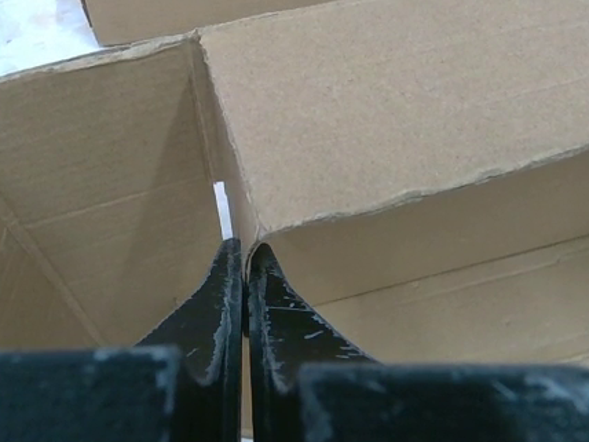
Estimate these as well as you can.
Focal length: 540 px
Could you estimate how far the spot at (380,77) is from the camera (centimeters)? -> 15.5 centimetres or so.
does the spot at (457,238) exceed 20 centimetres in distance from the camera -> Yes.
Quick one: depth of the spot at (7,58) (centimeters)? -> The spot at (7,58) sits about 37.1 centimetres away.
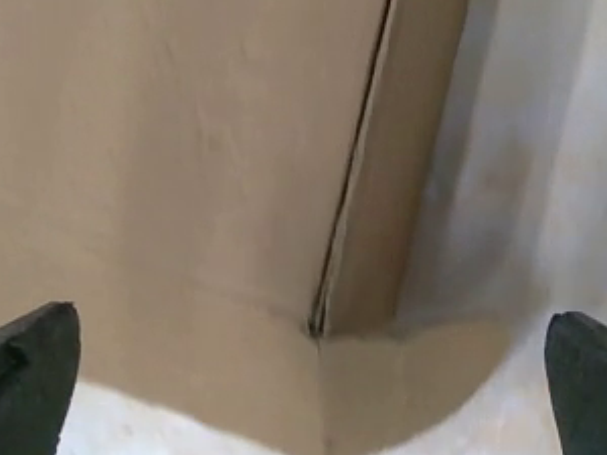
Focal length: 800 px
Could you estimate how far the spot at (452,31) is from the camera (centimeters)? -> 23.7 centimetres or so.
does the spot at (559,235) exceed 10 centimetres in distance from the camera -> Yes.
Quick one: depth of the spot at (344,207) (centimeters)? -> The spot at (344,207) sits about 20.2 centimetres away.
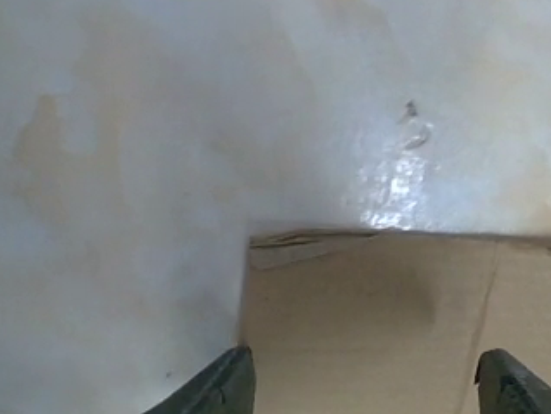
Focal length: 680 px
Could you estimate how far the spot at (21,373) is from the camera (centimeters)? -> 14.4 centimetres or so.
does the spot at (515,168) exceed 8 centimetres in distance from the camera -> Yes.
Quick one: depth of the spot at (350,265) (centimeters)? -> The spot at (350,265) sits about 15.2 centimetres away.
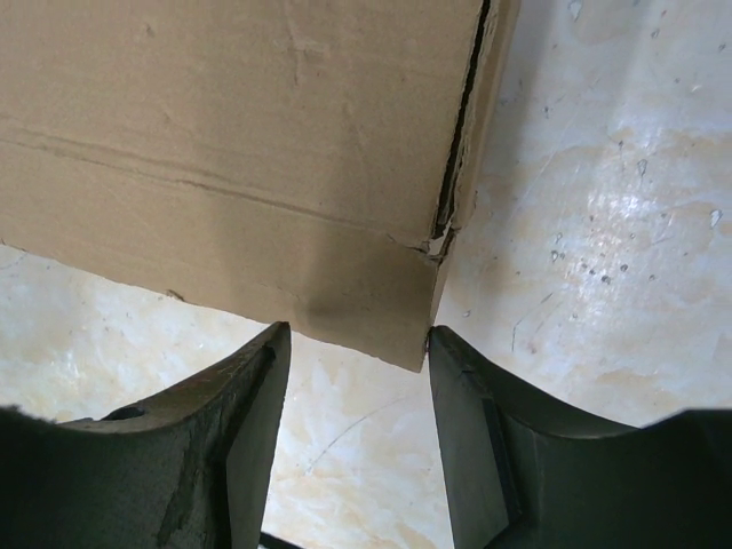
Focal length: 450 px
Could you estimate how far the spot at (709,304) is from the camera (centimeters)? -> 16.2 centimetres or so.
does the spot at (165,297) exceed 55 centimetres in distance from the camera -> No.
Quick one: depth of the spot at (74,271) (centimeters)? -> The spot at (74,271) sits about 25.5 centimetres away.
